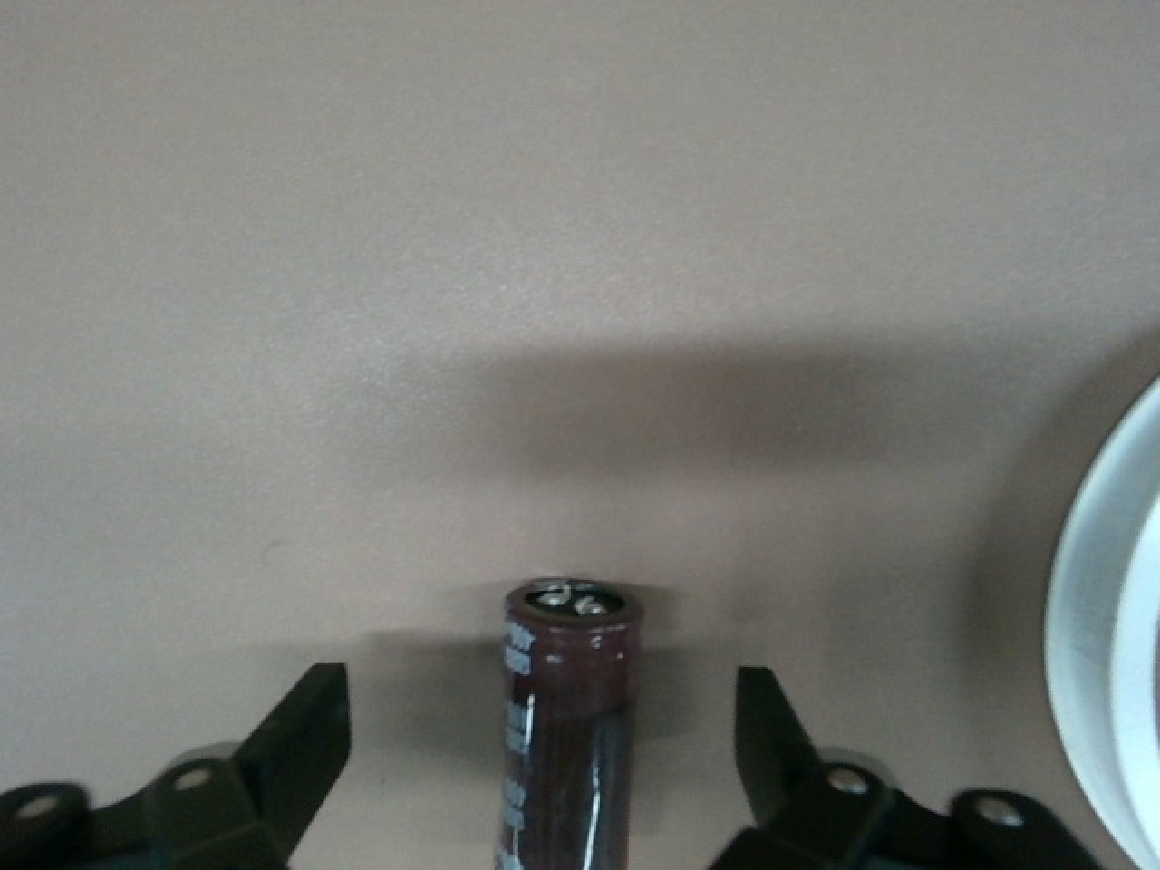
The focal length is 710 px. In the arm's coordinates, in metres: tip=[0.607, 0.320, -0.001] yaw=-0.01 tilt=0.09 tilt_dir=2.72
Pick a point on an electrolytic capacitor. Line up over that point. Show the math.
Electrolytic capacitor: at (566, 727)
Going straight down, the gripper lands at: (541, 708)
Offset right in the image ≈ 0.008 m
Offset up in the image ≈ 0.004 m
Image right, in the arm's axes = (cos(yaw), sin(yaw)) = (cos(-0.01), sin(-0.01)) = (1.000, -0.010)
Image up, in the arm's axes = (-sin(yaw), cos(yaw)) = (0.010, 1.000)
Move = offset right · image right + offset up · image up = 0.008 · (1.000, -0.010) + 0.004 · (0.010, 1.000) = (0.008, 0.004) m
Target = tip + move = (0.607, 0.320) + (0.008, 0.004) = (0.615, 0.324) m
Distance to move = √(0.008² + 0.004²) = 0.009 m
Lined up before the move (within 0.02 m)? 0.009 < 0.02, so yes
